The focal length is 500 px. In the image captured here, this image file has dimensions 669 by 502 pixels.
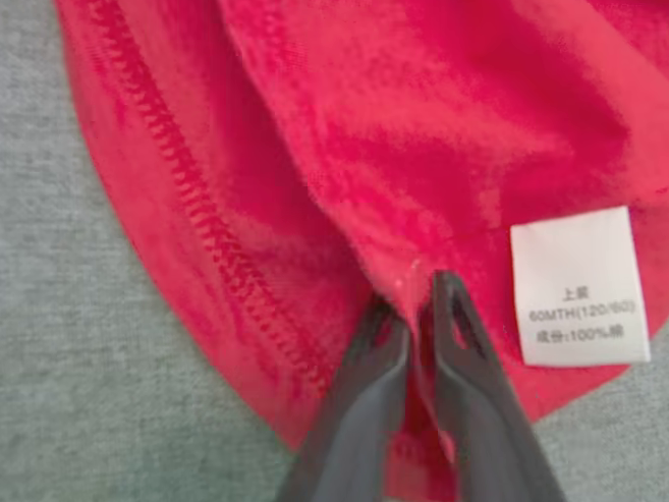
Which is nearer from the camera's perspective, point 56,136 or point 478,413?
point 478,413

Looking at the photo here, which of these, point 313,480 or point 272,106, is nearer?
point 313,480

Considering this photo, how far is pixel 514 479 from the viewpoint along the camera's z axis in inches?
2.34

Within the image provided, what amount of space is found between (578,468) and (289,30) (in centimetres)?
12.6

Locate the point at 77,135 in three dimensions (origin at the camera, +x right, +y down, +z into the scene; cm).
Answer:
(-4.7, -2.2, 10.0)

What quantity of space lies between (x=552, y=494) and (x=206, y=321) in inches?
2.70

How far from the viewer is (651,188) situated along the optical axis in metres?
0.102

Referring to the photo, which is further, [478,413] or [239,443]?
[239,443]

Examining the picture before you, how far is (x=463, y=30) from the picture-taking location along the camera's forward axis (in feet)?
0.376

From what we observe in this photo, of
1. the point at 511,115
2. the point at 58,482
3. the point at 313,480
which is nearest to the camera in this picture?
the point at 313,480

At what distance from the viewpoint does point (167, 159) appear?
10.3 cm

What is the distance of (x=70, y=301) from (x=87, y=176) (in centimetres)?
2.3

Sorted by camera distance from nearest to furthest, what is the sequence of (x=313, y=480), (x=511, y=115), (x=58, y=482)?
(x=313, y=480) → (x=58, y=482) → (x=511, y=115)

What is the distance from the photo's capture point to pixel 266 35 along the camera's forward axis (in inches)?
4.15

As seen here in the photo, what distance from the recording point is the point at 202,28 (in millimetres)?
105

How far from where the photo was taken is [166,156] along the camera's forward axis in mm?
103

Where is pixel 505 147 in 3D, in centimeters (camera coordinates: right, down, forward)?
(3.9, -2.4, 10.9)

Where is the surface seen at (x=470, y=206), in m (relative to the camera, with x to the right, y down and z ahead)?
(0.031, -0.010, 0.111)

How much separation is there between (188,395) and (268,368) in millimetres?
15

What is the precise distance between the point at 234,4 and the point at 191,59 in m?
0.014

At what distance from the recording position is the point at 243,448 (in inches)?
3.85

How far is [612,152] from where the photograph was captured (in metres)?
0.103
